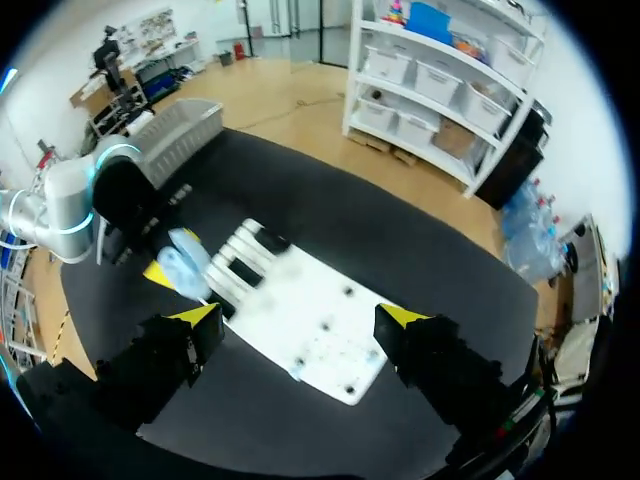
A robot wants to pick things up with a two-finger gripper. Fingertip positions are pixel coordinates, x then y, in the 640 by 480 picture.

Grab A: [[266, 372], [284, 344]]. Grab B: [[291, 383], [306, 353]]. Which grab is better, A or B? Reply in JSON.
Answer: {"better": "B", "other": "misses"}

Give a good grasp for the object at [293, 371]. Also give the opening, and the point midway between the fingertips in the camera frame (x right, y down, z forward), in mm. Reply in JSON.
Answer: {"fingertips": [[289, 358], [309, 376]], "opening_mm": 37, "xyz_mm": [-10, 174, 234]}

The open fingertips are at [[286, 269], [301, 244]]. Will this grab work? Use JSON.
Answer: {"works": false, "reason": "slips"}

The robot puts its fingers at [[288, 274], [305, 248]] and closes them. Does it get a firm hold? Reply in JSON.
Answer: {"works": false, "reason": "misses"}

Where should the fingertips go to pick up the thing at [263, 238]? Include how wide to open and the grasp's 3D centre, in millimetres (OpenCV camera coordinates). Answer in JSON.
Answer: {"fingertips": [[263, 257], [282, 234]], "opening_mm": 47, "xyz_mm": [-52, 18, 316]}

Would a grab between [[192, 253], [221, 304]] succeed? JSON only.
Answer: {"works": false, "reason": "finger_hits_object"}

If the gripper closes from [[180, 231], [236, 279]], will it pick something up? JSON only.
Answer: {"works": true}

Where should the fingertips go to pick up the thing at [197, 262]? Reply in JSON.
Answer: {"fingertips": [[167, 299], [194, 231]]}

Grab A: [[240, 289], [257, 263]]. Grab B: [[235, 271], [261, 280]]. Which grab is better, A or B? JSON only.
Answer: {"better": "A", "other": "too_narrow"}

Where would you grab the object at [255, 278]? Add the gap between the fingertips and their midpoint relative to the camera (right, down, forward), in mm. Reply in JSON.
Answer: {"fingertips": [[239, 286], [256, 264]], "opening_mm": 42, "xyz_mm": [-85, 61, 294]}

